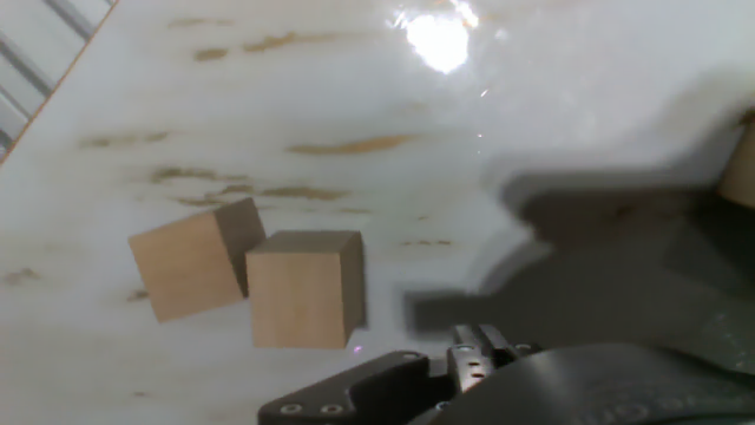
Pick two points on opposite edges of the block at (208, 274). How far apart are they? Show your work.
Actual size: about 4.7 cm
Opposite edges: (190, 218), (219, 306)
Size in the image = sqrt((219 - 190)^2 + (306 - 218)^2) = 93 px
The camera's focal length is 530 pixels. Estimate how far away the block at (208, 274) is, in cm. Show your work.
Depth = focal length * actual size / size in the image = 530 * 4.7 / 93 = 26.8 cm
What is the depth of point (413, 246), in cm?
30.0
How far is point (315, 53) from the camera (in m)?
0.29
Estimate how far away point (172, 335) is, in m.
0.34
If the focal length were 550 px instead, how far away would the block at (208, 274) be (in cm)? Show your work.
Depth = focal length * actual size / size in the image = 550 * 4.7 / 93 = 27.8 cm
